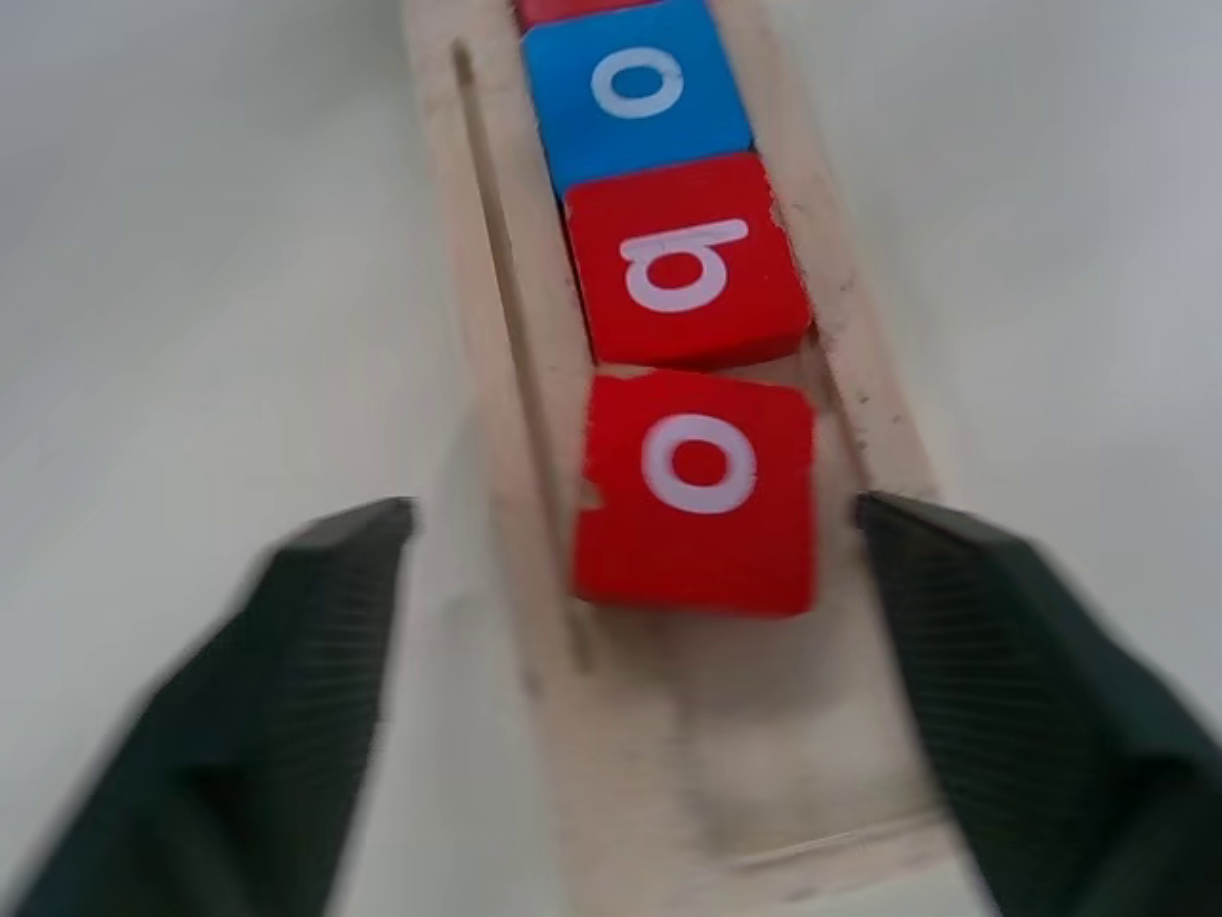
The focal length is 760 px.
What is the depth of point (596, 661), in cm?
9.8
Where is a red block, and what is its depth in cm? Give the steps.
Position in the image: (697, 516)
Endpoints: (691, 604), (712, 376)
Size in the image = sqrt((712 - 691)**2 + (604 - 376)**2) = 229 px
True size ~ 3.0 cm
Depth = focal length * true size / size in the image = 760 * 3.0 / 229 = 10.0 cm
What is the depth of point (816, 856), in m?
0.090
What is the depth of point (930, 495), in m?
0.105
